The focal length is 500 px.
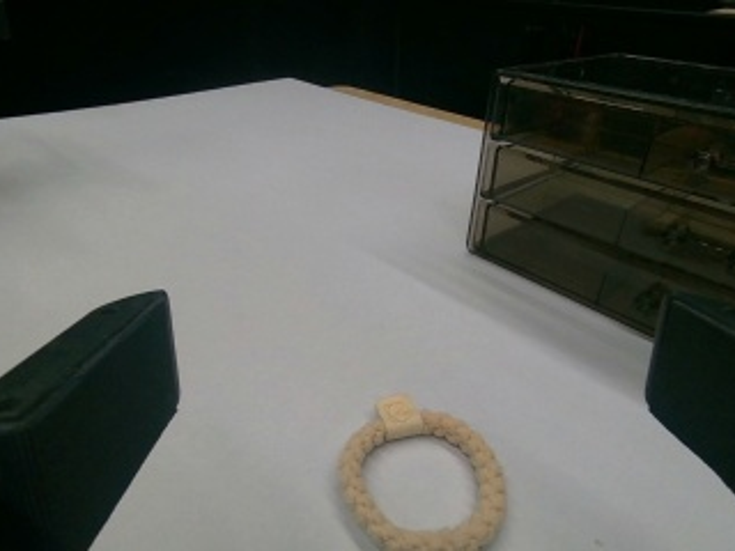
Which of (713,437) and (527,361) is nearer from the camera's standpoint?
(713,437)

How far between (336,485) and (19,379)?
12.3 centimetres

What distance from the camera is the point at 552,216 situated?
0.254 m

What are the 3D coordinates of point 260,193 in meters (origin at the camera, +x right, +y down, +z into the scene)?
(-0.080, -0.061, 0.375)

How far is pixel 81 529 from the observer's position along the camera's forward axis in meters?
0.063

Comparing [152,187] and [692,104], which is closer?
[692,104]

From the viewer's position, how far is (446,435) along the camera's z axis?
0.591 feet

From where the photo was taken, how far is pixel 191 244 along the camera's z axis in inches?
11.98

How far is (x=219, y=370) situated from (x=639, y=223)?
196 mm

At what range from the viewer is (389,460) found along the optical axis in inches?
6.85

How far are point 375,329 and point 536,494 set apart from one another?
0.101 meters

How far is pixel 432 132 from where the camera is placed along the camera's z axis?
53.2 centimetres

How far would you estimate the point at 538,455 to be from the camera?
177mm

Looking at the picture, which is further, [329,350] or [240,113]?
[240,113]

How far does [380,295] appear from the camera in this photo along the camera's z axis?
263mm

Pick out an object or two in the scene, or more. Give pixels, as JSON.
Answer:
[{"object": "bracelet", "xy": [423, 483]}]

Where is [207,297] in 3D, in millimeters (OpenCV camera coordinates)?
(-82, 11, 257)

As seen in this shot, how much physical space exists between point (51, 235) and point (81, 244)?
0.084 ft
